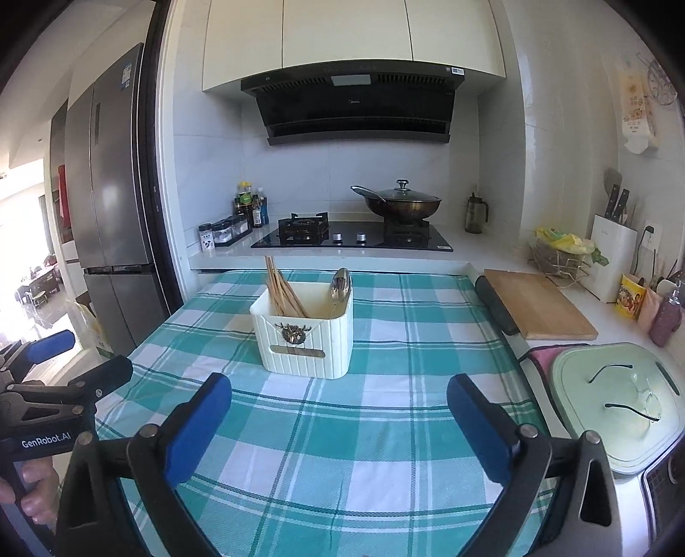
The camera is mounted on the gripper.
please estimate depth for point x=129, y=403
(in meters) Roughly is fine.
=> ~0.35 m
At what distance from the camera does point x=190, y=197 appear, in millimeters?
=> ~882 mm
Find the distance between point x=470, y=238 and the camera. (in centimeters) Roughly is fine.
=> ~101 cm
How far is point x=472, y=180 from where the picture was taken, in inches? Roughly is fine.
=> ~44 in
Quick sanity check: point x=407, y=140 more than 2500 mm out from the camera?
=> No
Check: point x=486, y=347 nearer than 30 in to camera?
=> Yes
